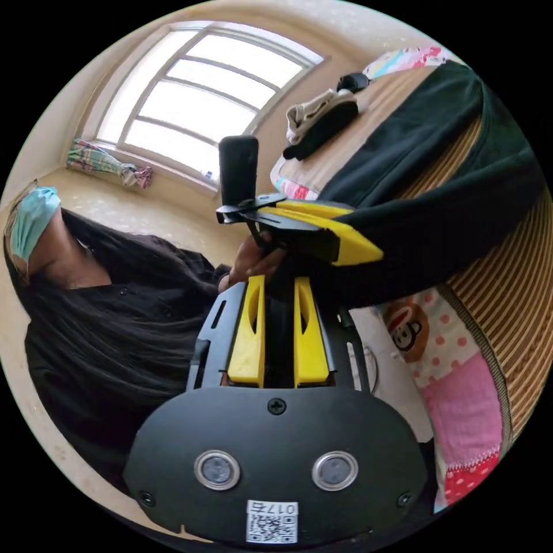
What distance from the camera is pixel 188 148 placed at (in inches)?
43.30

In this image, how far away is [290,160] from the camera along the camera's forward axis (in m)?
0.662

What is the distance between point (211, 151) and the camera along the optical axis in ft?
3.820

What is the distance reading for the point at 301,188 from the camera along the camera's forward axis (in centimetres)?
46.3
